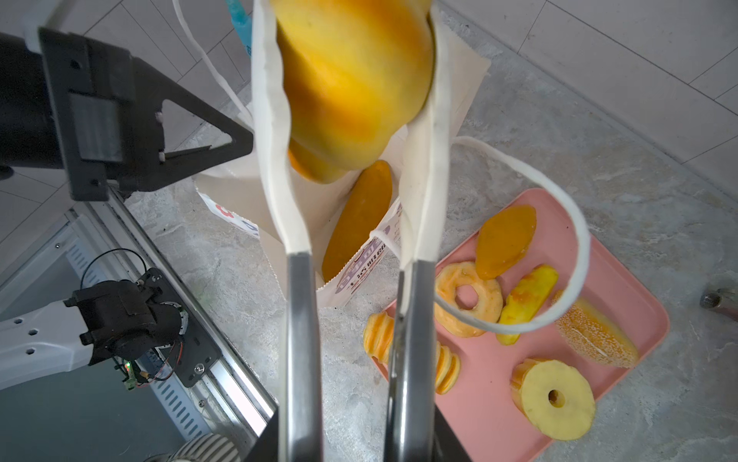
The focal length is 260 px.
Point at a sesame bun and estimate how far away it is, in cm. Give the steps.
Pixel: (594, 335)
Endpoints: (584, 357), (612, 323)
Span in pixels = √((612 - 584)² + (357 - 323)²) = 44 px
Actual span ≈ 5.4 cm
Distance from the camera = focal length × actual span / span in pixels = 260 × 5.4 / 44 = 31.9 cm
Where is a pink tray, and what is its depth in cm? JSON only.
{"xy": [499, 399], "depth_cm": 37.7}
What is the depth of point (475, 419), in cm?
37.5
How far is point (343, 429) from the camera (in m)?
0.39
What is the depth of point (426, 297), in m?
0.06
